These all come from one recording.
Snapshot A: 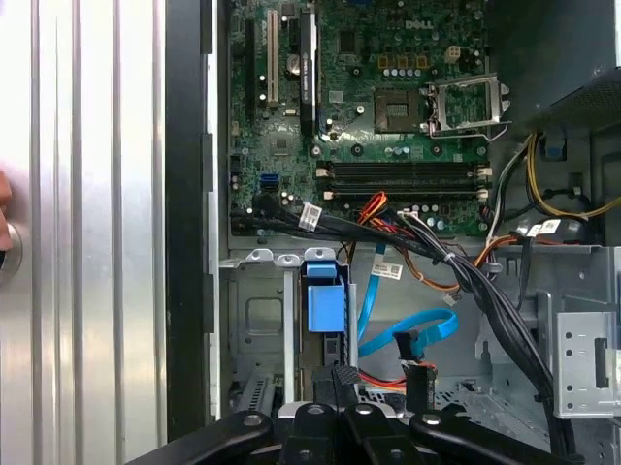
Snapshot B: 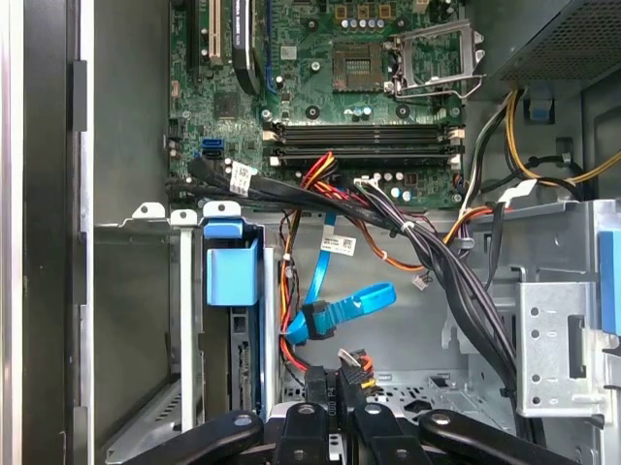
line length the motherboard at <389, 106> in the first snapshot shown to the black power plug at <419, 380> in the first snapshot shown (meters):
0.258
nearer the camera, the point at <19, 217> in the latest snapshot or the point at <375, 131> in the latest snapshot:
point at <19, 217> in the latest snapshot
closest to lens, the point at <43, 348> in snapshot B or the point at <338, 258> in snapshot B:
point at <43, 348> in snapshot B
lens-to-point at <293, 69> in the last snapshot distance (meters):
0.322
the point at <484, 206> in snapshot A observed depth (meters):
0.359
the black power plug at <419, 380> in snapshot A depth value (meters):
0.200
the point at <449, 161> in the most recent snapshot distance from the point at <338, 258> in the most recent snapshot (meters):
0.120
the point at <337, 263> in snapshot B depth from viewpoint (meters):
0.334
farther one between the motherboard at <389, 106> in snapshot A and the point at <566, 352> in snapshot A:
motherboard at <389, 106> in snapshot A
